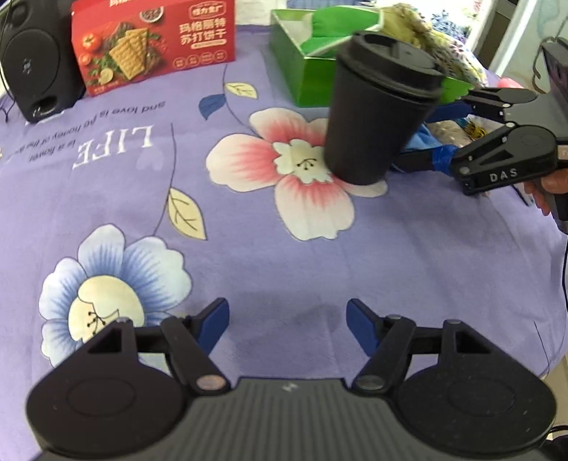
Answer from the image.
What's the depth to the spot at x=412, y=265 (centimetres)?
19
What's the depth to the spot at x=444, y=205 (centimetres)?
23
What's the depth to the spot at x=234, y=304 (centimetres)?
17
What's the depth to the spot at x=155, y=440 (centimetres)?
4
